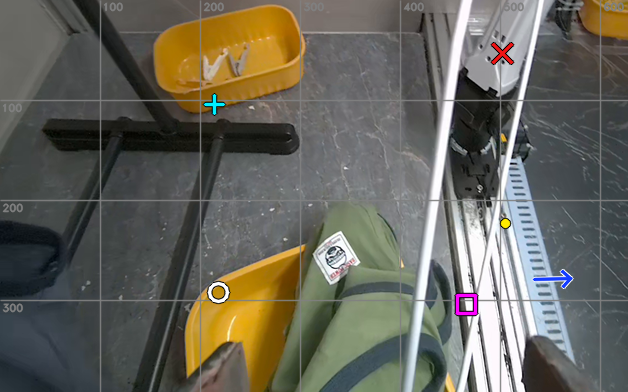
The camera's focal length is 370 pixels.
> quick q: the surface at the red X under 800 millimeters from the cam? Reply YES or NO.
YES
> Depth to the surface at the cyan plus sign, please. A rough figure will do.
667 millimeters
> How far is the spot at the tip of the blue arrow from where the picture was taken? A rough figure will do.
469 millimeters
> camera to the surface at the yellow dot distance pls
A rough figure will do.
519 millimeters
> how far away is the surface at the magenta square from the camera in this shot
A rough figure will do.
481 millimeters
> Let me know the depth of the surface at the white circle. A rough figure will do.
474 millimeters
